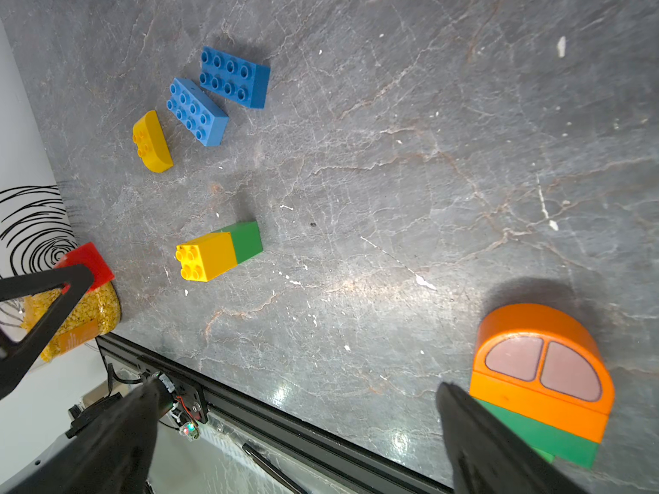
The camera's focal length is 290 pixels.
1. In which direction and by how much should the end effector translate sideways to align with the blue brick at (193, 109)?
10.5 cm left
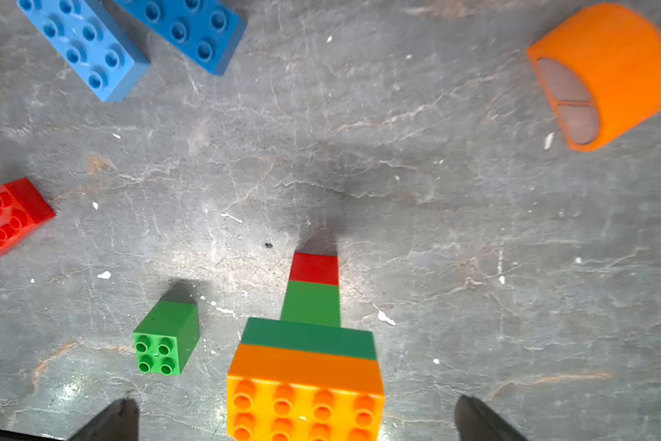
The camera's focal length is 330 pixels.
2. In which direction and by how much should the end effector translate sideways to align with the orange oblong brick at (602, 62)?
14.1 cm right
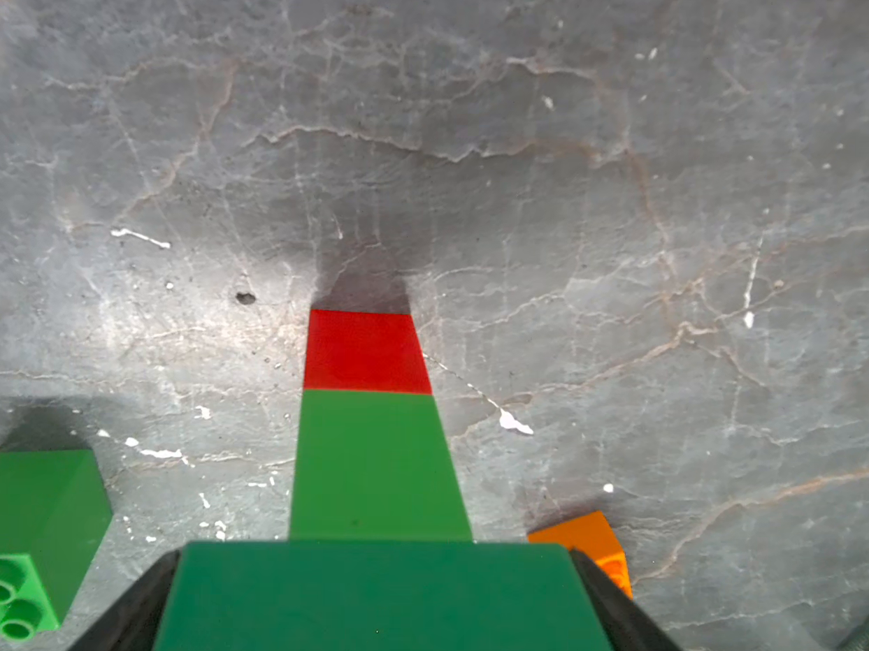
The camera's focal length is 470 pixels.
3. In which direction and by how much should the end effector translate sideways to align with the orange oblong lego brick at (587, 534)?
8.4 cm right
